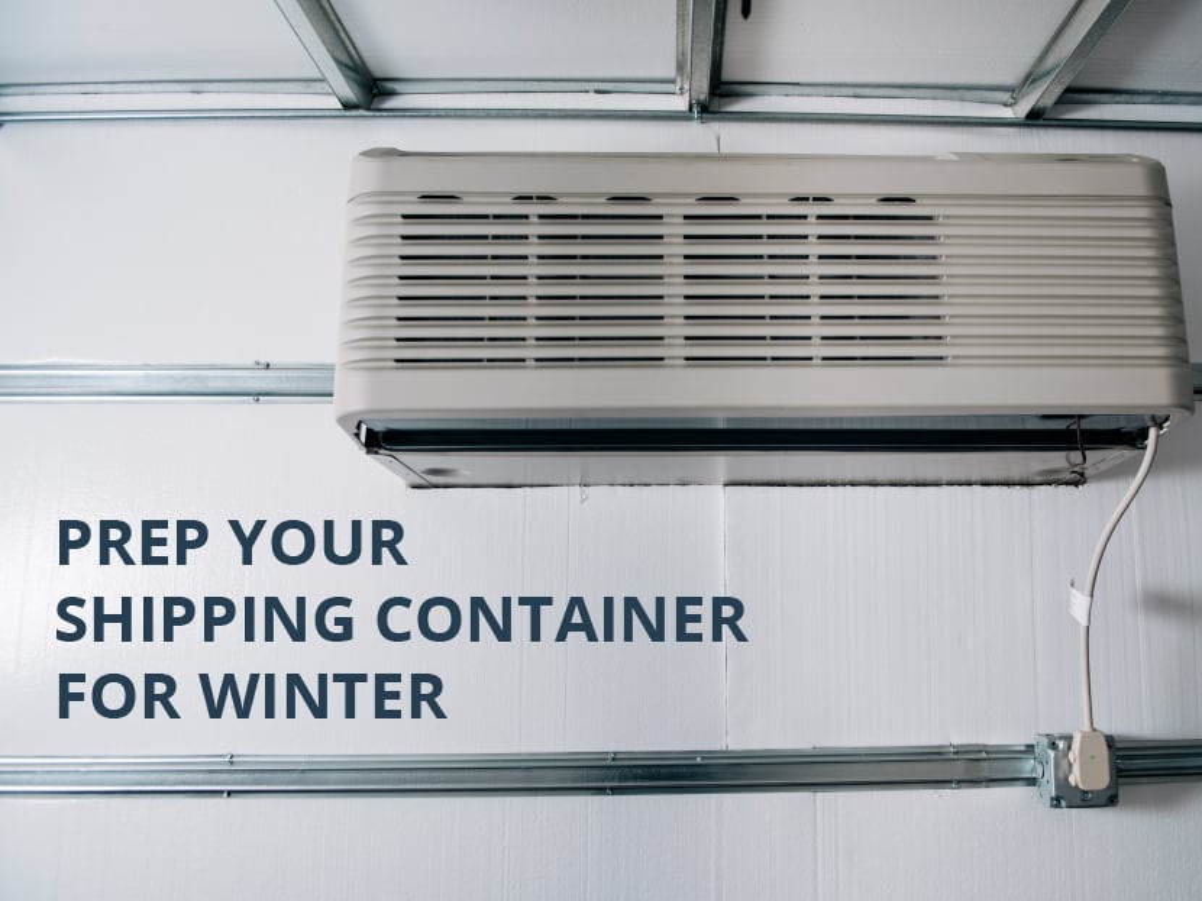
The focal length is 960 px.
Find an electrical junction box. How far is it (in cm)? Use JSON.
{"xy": [1063, 769], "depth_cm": 136.8}
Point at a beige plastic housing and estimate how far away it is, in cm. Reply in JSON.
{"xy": [759, 317], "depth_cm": 110.2}
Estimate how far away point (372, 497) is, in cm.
142.6
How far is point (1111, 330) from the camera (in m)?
1.11
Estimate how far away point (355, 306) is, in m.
1.10
